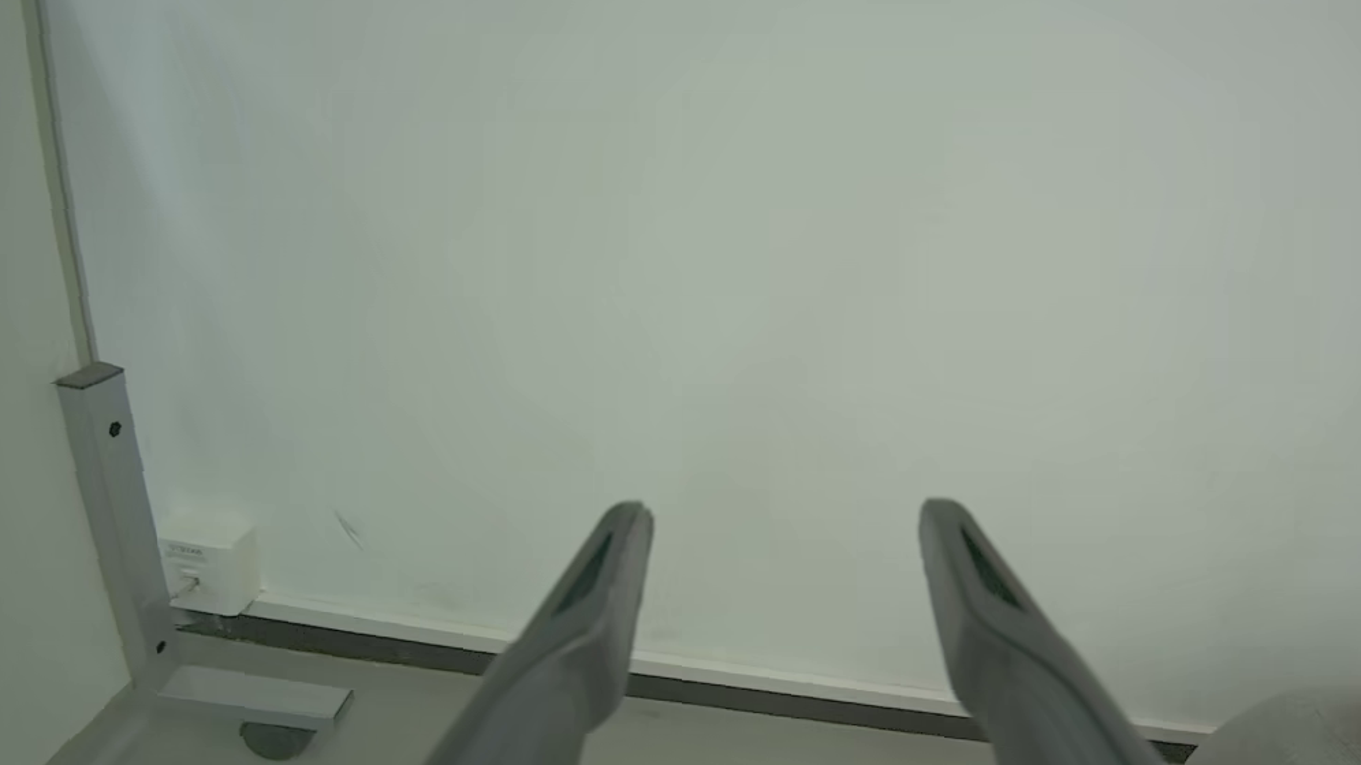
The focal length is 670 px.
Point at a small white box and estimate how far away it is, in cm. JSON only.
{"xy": [207, 538], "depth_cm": 65.5}
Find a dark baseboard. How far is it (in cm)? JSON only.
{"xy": [231, 627], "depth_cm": 71.5}
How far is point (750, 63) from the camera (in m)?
0.534
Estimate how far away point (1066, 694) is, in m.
0.069
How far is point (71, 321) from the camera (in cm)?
46.6
